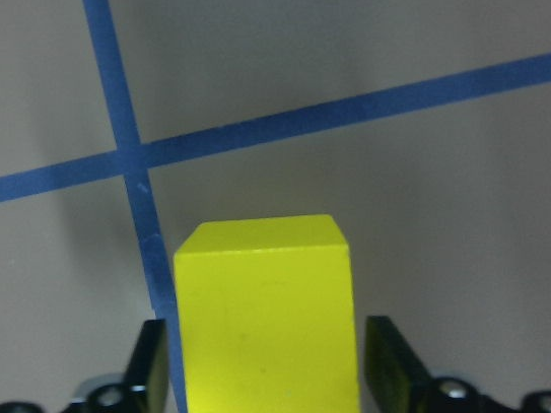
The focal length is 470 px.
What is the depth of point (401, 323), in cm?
17.8
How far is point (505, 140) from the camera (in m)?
0.169
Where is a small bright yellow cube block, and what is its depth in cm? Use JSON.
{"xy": [265, 283], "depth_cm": 13.2}
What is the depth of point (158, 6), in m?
0.177
